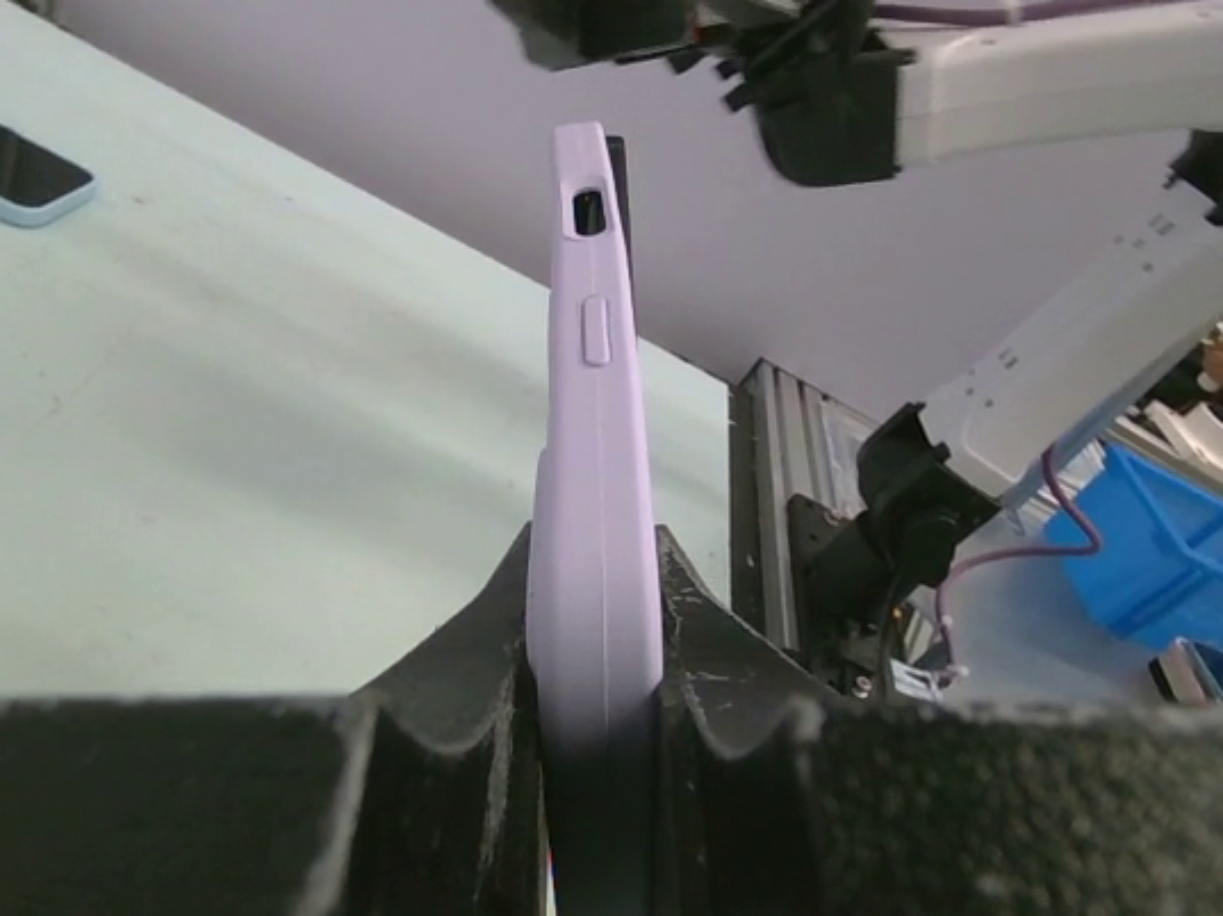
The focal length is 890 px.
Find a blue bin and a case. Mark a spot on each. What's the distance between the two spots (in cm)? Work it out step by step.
Blue bin: at (1196, 575), depth ≈ 75.4 cm
Case: at (591, 393), depth ≈ 11.3 cm
Offset across the image ≈ 52.1 cm
Depth offset = 75.4 − 11.3 = 64.1 cm
Total distance = √(offset across the image² + depth offset²) = √(52.1² + 64.1²) = 82.6 cm
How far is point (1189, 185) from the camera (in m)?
0.462
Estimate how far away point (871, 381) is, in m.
0.897
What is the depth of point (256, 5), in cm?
74.3
